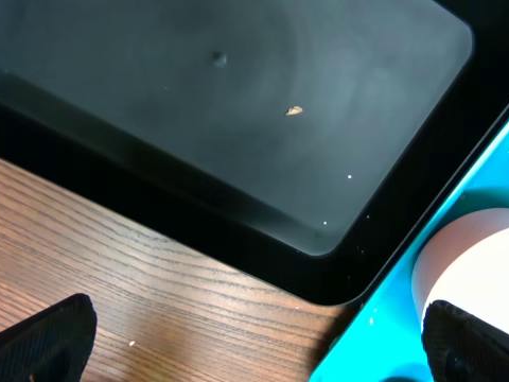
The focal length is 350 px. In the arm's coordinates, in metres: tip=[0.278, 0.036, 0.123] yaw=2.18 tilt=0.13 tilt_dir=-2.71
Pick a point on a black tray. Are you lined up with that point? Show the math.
Black tray: at (213, 175)
Going straight down, the gripper lands at: (254, 180)
Gap right in the image ≈ -0.026 m
Gap up in the image ≈ 0.002 m
Image right, in the arm's axes = (cos(yaw), sin(yaw)) = (cos(2.18), sin(2.18)) = (-0.572, 0.820)
Image up, in the arm's axes = (-sin(yaw), cos(yaw)) = (-0.820, -0.572)
Move = gap right * image right + gap up * image up = -0.026 * (-0.572, 0.820) + 0.002 * (-0.820, -0.572) = (0.013, -0.022) m
New position = tip + move = (0.278, 0.036) + (0.013, -0.022) = (0.291, 0.014) m
Length of the move = sqrt(0.013^2 + (-0.022)^2) = 0.026 m
Lined up (within 0.02 m)? 0.026 >= 0.02, so no
